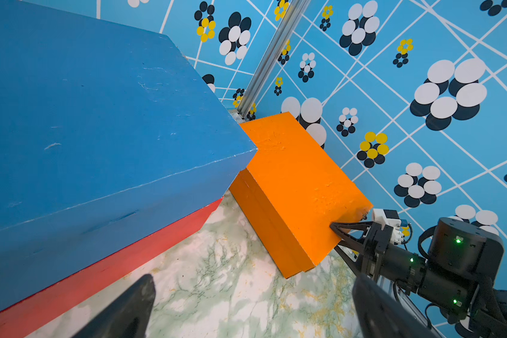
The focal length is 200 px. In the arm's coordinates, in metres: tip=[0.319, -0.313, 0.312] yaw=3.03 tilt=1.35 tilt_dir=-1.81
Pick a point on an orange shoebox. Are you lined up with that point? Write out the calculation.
Orange shoebox: pixel (293, 191)
Going straight down, the gripper lands at: (202, 320)
Gap right in the image ≈ 0.196 m
Gap up in the image ≈ 0.270 m
Image right, in the arm's axes = (cos(yaw), sin(yaw)) = (cos(3.03), sin(3.03)) = (-0.994, 0.111)
Image up, in the arm's axes = (-sin(yaw), cos(yaw)) = (-0.111, -0.994)
Move = gap right × image right + gap up × image up = 0.196 × (-0.994, 0.111) + 0.270 × (-0.111, -0.994) = (-0.225, -0.247) m
Target = tip + move = (0.319, -0.313) + (-0.225, -0.247) = (0.094, -0.560) m
Distance to move = √((-0.225)² + (-0.247)²) = 0.334 m
Lined up (within 0.02 m)? 0.334 ≥ 0.02, so no
